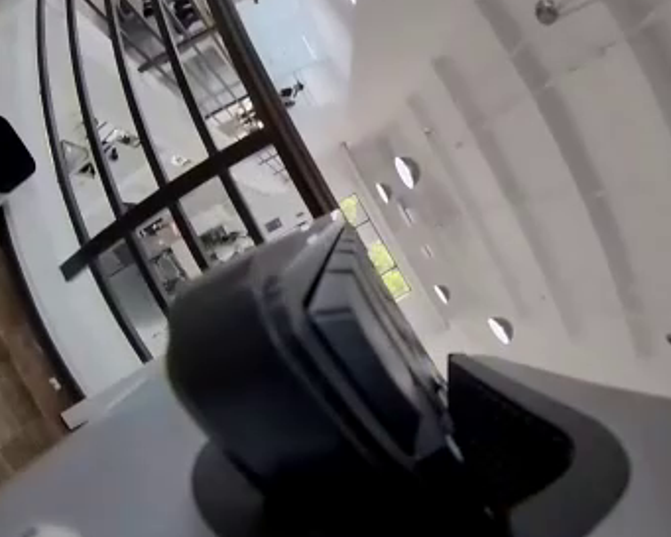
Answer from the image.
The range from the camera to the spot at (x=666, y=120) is 1071 millimetres.
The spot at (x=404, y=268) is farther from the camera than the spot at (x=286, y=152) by 5863 millimetres.
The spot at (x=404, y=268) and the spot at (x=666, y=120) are 5648 millimetres apart.
